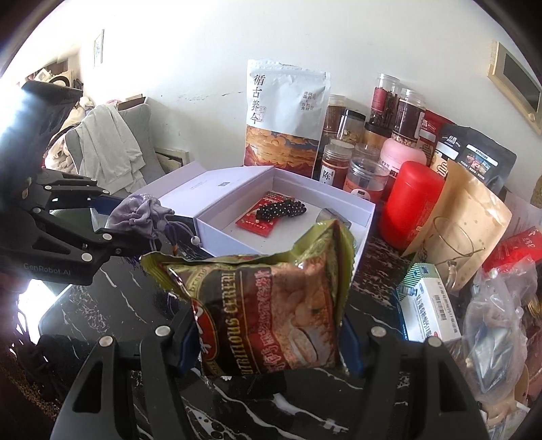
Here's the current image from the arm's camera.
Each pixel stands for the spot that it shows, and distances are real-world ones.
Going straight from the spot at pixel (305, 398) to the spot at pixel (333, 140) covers 49.4 cm.
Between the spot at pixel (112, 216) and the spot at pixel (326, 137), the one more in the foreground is the spot at pixel (112, 216).
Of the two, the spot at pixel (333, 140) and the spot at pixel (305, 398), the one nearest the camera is the spot at pixel (305, 398).
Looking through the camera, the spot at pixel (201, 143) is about 80.7 cm away.
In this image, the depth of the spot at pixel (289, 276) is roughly 8.3 cm.
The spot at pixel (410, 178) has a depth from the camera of 27.7 cm.
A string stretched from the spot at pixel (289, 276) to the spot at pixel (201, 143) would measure 88.6 cm.
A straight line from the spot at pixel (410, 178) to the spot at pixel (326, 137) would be 28.2 cm long.
